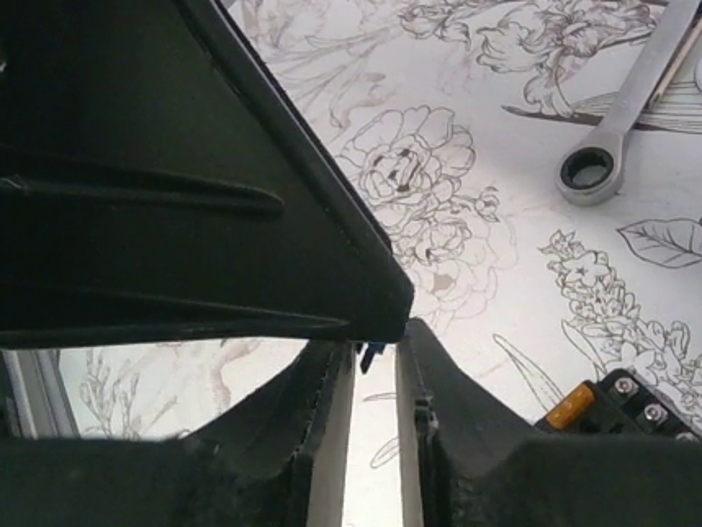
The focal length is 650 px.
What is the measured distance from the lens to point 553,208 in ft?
1.053

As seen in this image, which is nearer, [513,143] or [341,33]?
[513,143]

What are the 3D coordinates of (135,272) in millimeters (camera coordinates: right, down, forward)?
(-35, 1, 106)

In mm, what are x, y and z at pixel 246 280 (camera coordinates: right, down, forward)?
(-18, 3, 113)

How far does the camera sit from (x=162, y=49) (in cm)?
9.4

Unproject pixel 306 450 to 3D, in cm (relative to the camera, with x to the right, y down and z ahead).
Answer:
(-0.5, 2.1, 7.3)

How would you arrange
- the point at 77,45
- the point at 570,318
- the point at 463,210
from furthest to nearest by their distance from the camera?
the point at 463,210
the point at 570,318
the point at 77,45

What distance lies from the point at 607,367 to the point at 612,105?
0.471 ft

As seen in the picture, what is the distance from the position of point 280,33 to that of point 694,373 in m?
0.455

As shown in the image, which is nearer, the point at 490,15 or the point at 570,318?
the point at 570,318

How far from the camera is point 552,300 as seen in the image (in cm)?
29.5

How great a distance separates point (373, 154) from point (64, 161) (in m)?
0.330

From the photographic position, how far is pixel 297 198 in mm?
110

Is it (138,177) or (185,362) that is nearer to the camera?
(138,177)

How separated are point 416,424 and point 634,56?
32.4 centimetres

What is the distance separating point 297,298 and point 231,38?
0.046m

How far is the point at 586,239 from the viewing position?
30.2 cm

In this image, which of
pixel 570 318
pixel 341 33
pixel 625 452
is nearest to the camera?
pixel 625 452

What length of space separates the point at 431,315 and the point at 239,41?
24.6cm

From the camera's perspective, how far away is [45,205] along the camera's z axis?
0.098 meters

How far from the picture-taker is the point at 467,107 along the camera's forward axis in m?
0.395

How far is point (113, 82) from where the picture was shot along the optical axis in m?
0.094

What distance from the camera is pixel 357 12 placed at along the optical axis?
52.5 centimetres
